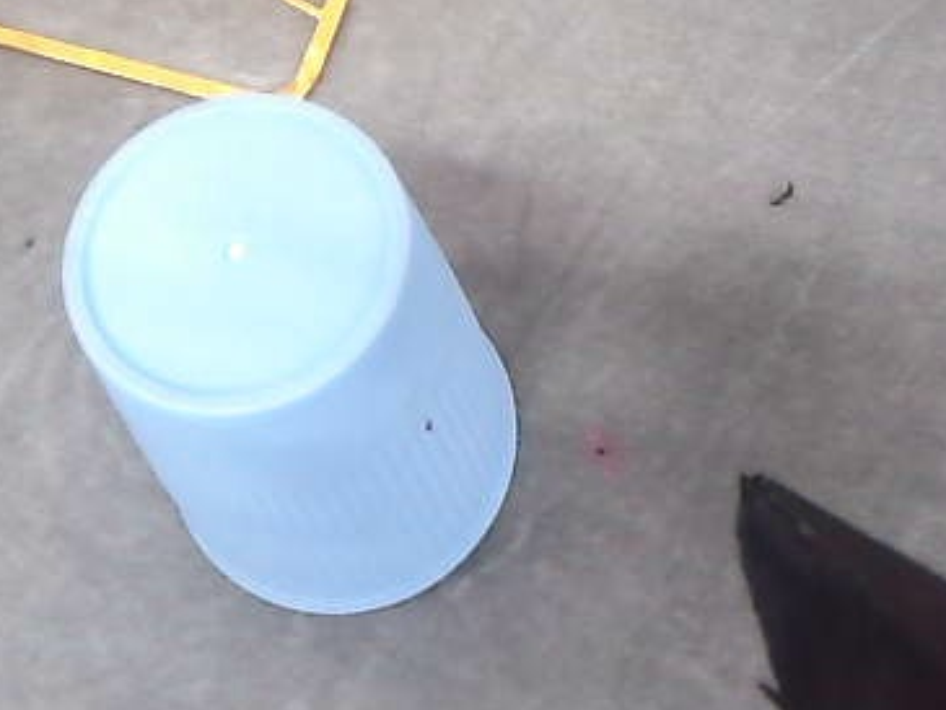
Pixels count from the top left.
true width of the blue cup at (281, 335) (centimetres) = 6
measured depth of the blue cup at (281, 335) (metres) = 0.18
